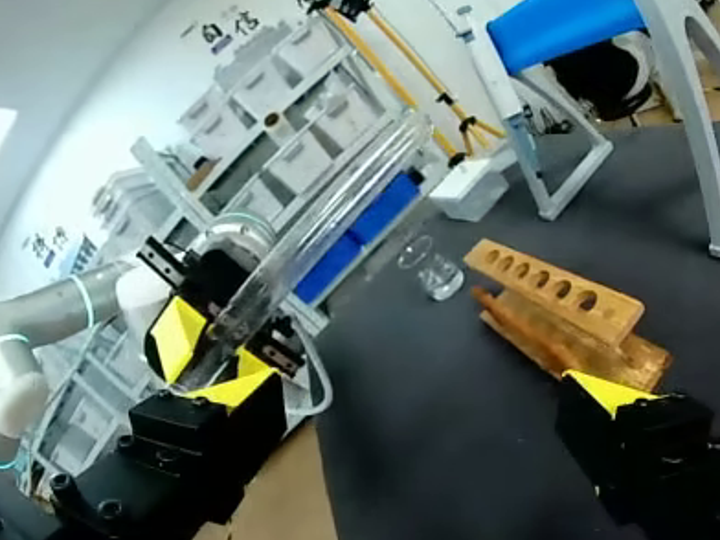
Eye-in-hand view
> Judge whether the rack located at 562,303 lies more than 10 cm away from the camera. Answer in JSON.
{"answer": true}
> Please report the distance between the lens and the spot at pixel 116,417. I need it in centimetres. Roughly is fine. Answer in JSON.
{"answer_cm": 199}
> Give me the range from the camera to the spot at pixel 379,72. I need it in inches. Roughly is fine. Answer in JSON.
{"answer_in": 68}
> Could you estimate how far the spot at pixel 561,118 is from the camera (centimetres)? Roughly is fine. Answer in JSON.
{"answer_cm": 250}
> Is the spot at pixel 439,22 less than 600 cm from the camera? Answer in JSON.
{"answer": true}
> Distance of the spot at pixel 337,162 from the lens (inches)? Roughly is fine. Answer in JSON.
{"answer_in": 75}
